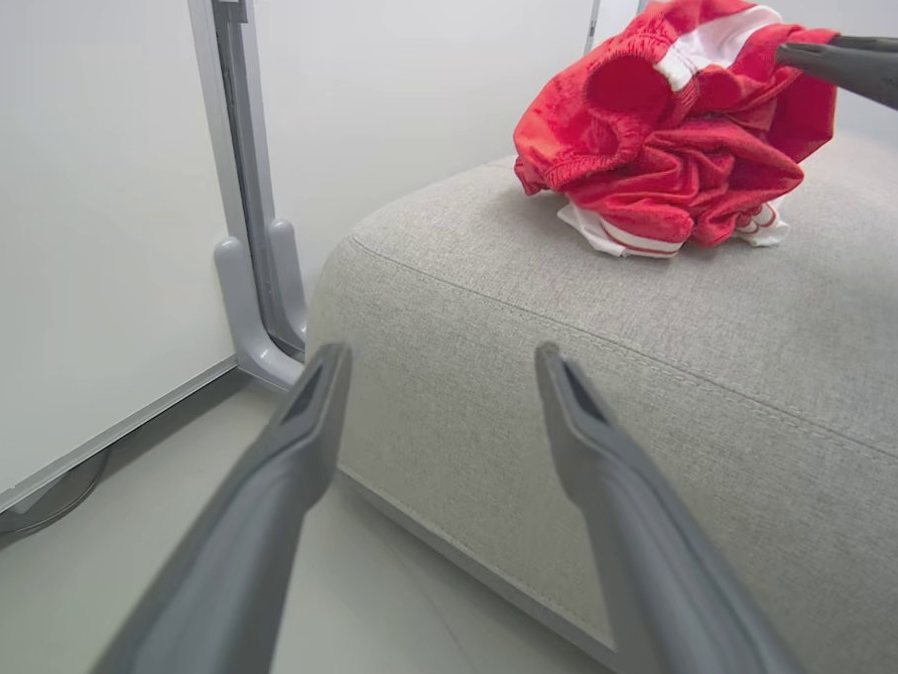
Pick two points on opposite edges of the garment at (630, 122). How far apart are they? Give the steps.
Real span ~ 20.0 cm
Edges: (521, 119), (832, 128)
Span in the image = sqrt((832 - 521)**2 + (128 - 119)**2) = 311 px
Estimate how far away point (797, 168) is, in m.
0.30
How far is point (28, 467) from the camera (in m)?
0.47
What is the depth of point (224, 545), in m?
0.06
